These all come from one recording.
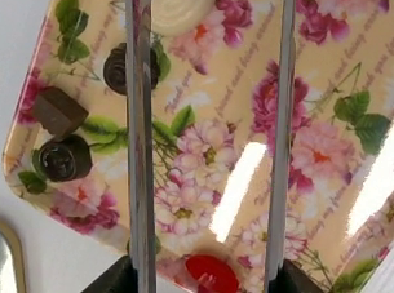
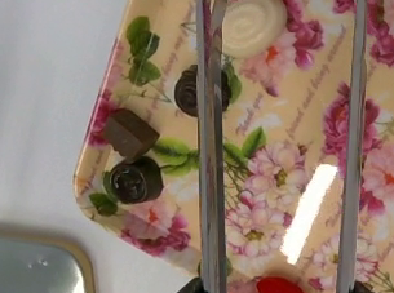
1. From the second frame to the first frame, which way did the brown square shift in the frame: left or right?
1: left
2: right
1
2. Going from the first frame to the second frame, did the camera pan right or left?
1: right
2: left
2
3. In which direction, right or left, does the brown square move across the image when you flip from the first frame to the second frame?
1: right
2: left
1
